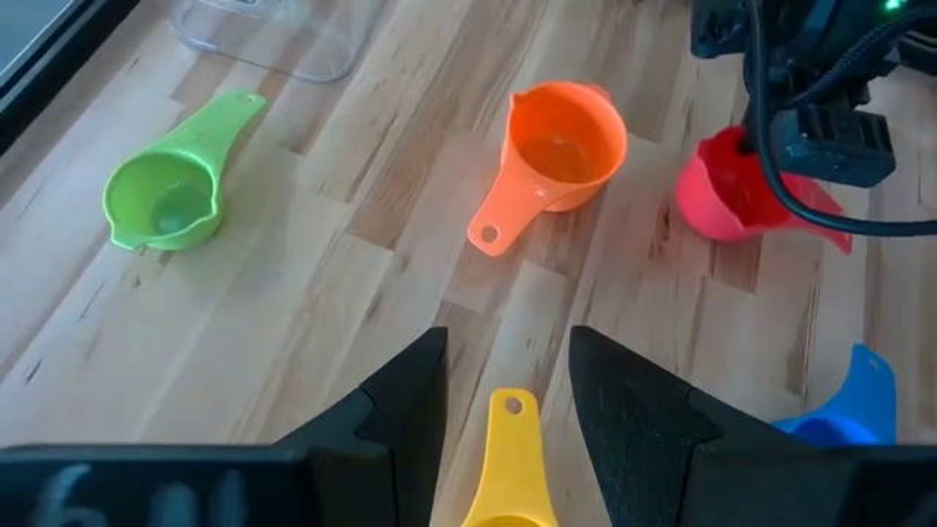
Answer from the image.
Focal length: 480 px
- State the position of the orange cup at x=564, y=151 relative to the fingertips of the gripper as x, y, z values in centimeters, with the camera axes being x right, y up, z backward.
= (6.4, 11.3, -27.1)
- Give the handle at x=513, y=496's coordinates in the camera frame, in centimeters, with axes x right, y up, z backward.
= (2.2, -12.3, -25.5)
